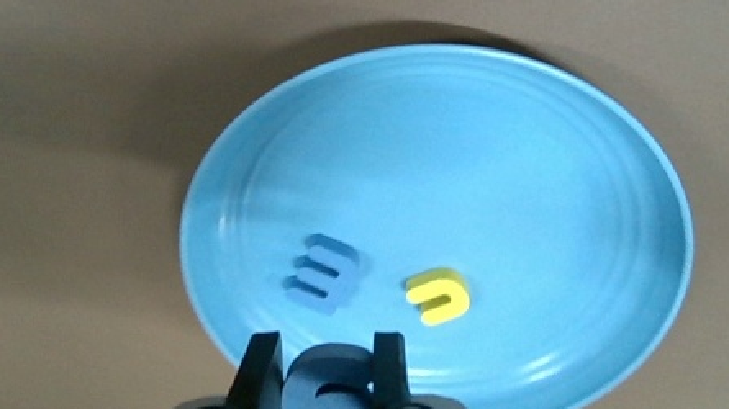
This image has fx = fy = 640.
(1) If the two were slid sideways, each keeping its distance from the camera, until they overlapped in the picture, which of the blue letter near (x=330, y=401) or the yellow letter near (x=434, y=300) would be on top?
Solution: The blue letter
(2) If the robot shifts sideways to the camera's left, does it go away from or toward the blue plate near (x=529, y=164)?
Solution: Away from
